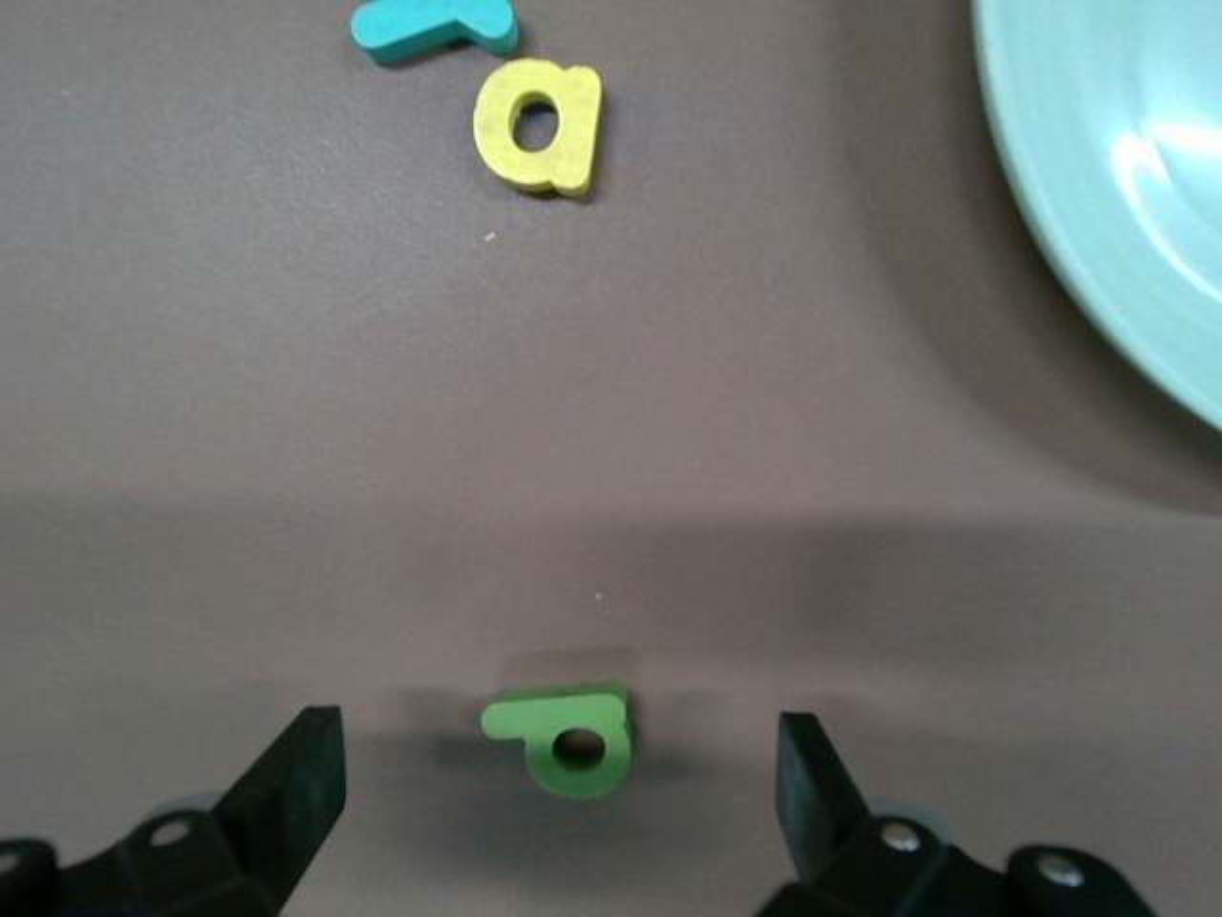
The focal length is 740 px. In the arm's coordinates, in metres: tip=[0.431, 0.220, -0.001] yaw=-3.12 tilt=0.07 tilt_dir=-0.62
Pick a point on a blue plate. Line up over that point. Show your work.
Blue plate: at (1100, 86)
Spot straight below the gripper: (567, 730)
Gap right in the picture ~ 0.107 m
Gap up in the picture ~ 0.133 m
Picture right, in the arm's axes = (cos(yaw), sin(yaw)) = (cos(-3.12), sin(-3.12)) = (-1.000, -0.022)
Picture up, in the arm's axes = (-sin(yaw), cos(yaw)) = (0.022, -1.000)
Move = gap right * picture right + gap up * picture up = 0.107 * (-1.000, -0.022) + 0.133 * (0.022, -1.000) = (-0.104, -0.135) m
New position = tip + move = (0.431, 0.220) + (-0.104, -0.135) = (0.327, 0.085) m
Distance to move = sqrt((-0.104)**2 + (-0.135)**2) = 0.170 m
Lined up before moving (within 0.02 m)? 0.170 >= 0.02, so no
